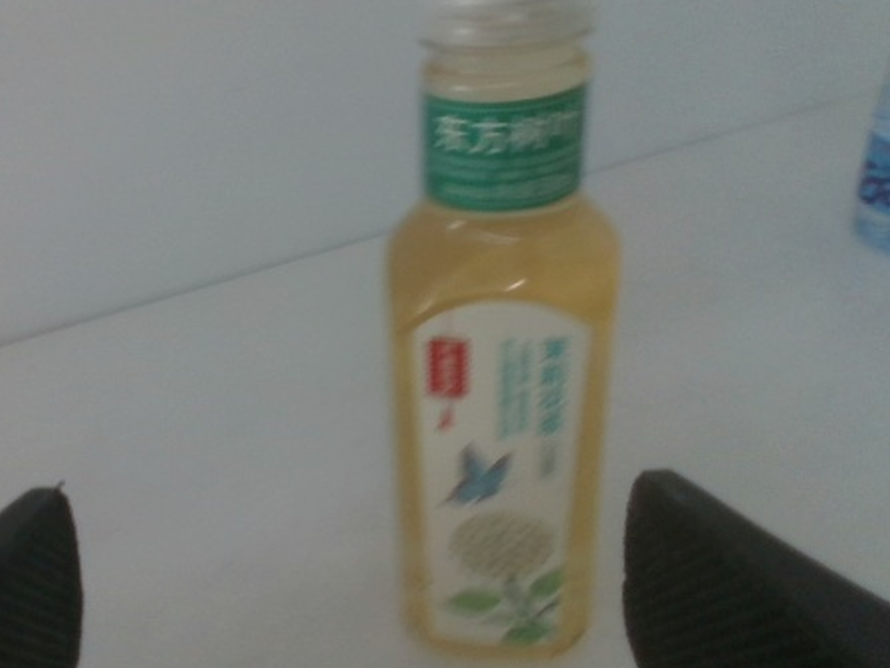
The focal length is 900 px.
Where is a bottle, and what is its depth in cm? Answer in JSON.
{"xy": [506, 244], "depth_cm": 21.9}
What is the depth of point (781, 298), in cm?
47.6
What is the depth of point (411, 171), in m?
0.571
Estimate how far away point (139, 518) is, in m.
0.368
